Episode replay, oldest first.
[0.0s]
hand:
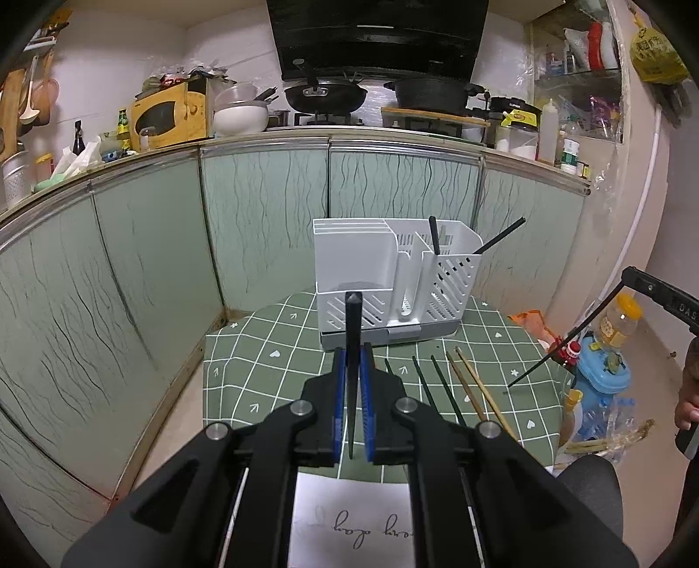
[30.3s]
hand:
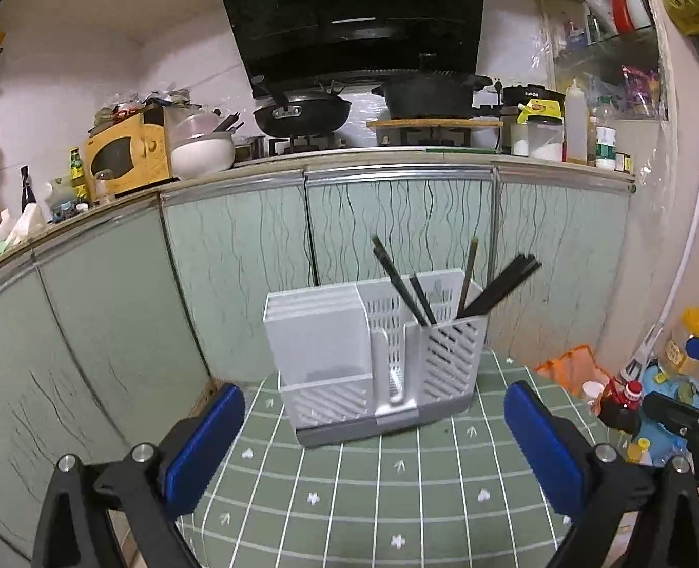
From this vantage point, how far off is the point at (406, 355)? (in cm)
33.1 cm
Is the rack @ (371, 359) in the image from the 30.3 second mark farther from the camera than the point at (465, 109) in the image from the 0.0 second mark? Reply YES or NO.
NO
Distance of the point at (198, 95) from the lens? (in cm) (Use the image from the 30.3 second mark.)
116.1 cm
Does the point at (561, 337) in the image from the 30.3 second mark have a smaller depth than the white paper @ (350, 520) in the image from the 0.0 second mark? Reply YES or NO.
NO
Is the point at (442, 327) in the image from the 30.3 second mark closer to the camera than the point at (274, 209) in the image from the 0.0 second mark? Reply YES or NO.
YES
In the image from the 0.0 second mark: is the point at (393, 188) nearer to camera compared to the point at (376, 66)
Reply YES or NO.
YES
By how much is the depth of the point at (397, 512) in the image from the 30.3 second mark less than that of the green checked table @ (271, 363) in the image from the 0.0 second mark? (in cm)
10.9 cm
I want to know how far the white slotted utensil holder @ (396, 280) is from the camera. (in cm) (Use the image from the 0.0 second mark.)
36.4 cm
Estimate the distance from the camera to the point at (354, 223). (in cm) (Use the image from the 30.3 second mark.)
75.1 cm
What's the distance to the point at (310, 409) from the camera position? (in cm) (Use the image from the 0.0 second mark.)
7.7 cm
